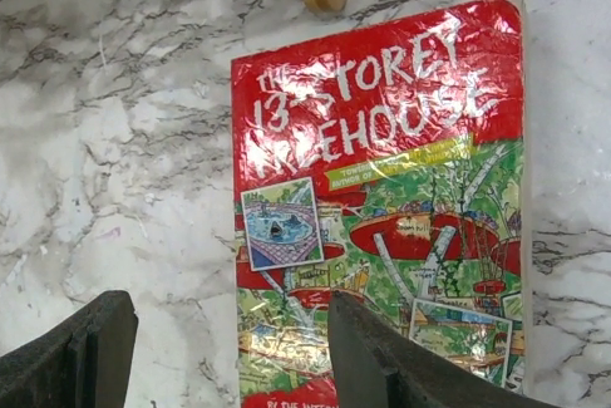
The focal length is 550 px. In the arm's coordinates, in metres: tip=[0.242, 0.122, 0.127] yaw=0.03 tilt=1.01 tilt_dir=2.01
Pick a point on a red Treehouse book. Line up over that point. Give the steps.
Red Treehouse book: at (383, 187)
Spot straight below the gripper: (359, 281)
Offset right in the image ≈ 0.011 m
Offset up in the image ≈ 0.039 m
Image right, in the arm's axes = (cos(yaw), sin(yaw)) = (cos(0.03), sin(0.03)) = (1.000, 0.030)
Image up, in the arm's axes = (-sin(yaw), cos(yaw)) = (-0.030, 1.000)
Move = offset right × image right + offset up × image up = 0.011 × (1.000, 0.030) + 0.039 × (-0.030, 1.000) = (0.010, 0.039) m
New position = tip + move = (0.242, 0.122) + (0.010, 0.039) = (0.252, 0.161) m
Distance to move = √(0.010² + 0.039²) = 0.040 m
Lined up before the move (within 0.02 m)? 0.040 ≥ 0.02, so no
